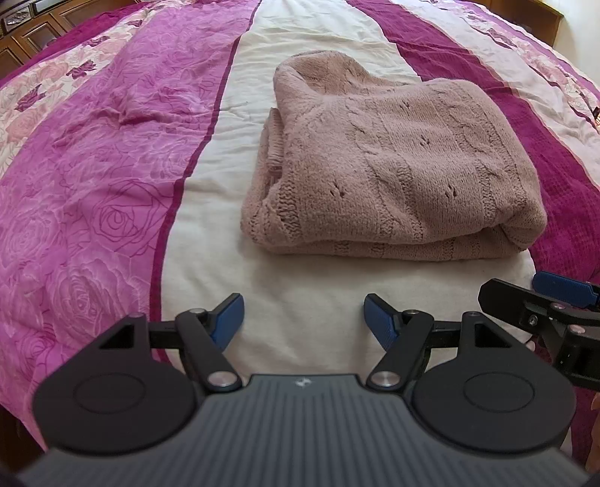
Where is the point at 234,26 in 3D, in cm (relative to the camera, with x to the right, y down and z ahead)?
(-16.5, -48.6, 51.8)

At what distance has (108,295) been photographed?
0.523ft

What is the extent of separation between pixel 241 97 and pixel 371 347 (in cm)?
32.1

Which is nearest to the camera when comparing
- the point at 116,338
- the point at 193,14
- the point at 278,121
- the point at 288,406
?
the point at 288,406

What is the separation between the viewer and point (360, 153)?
0.169 m

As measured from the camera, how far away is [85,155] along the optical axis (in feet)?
0.886

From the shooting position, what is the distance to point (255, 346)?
152mm

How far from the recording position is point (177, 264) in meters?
0.173

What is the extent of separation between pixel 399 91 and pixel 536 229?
163 mm

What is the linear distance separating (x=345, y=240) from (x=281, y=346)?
74 millimetres

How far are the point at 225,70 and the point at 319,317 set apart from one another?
1.333 ft

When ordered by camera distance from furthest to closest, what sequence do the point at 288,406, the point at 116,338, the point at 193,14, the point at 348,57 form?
1. the point at 193,14
2. the point at 348,57
3. the point at 116,338
4. the point at 288,406

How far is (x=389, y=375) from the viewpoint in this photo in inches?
2.38

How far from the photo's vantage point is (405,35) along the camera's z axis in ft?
1.514

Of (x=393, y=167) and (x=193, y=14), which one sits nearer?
(x=393, y=167)

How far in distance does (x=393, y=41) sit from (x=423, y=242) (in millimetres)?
484

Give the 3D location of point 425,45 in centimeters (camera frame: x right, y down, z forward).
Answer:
(24.5, -37.5, 43.1)

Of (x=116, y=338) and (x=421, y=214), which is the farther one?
(x=421, y=214)

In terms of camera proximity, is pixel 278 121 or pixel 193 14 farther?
pixel 193 14

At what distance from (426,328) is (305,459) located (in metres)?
0.062

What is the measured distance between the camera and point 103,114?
0.327 meters

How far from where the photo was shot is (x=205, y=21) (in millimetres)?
599

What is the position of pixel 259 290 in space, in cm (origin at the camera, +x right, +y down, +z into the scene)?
(-2.7, 3.6, 16.8)
